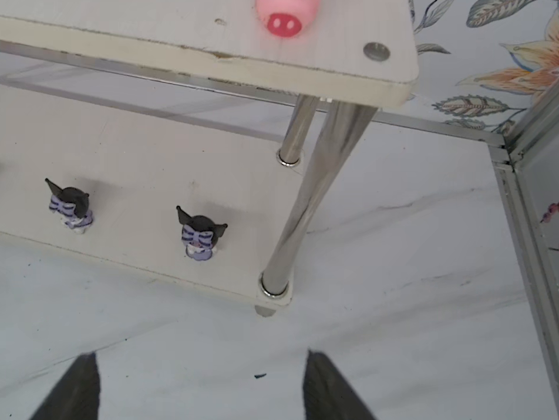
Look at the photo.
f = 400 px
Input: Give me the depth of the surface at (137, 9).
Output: ~7.3 in
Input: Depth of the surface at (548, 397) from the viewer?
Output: ~20.2 in
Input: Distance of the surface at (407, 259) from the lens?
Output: ~22.0 in
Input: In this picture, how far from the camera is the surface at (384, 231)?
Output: ~22.5 in
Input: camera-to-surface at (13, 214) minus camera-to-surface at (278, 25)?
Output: ~8.9 in
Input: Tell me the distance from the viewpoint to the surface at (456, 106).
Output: ~27.6 in
